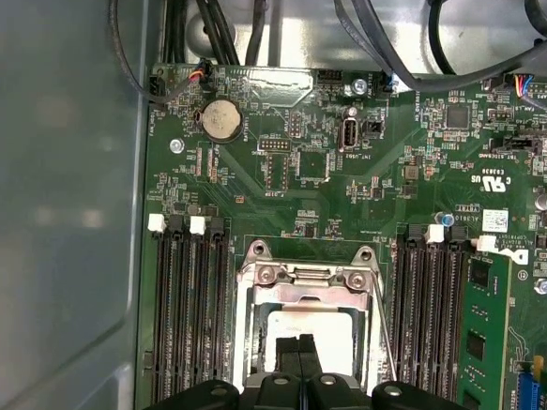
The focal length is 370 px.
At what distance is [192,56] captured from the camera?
8.37 inches

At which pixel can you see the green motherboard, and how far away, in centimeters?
[352, 178], 19.4 centimeters

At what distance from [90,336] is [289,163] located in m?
0.121

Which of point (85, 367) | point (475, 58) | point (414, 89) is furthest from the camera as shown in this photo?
point (475, 58)

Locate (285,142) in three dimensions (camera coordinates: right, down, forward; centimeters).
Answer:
(0.6, -3.3, 19.5)

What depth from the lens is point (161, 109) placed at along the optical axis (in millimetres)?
197

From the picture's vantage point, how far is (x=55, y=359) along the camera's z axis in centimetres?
13.2

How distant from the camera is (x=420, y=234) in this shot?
0.175 m

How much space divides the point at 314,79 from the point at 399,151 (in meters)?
0.058

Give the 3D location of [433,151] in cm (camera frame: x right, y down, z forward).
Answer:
(8.3, -2.8, 19.2)

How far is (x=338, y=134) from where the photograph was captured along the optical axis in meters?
0.194

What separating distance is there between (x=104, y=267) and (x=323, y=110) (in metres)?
0.131

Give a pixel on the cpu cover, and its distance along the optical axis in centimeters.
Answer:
(307, 276), 18.9 centimeters

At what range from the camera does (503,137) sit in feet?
0.599

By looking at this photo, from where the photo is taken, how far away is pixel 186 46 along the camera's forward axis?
0.213 metres

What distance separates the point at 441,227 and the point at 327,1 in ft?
0.454

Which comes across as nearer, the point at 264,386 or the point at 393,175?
the point at 264,386

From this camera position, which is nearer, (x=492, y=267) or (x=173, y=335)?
(x=492, y=267)

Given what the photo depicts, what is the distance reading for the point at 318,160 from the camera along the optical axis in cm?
19.5
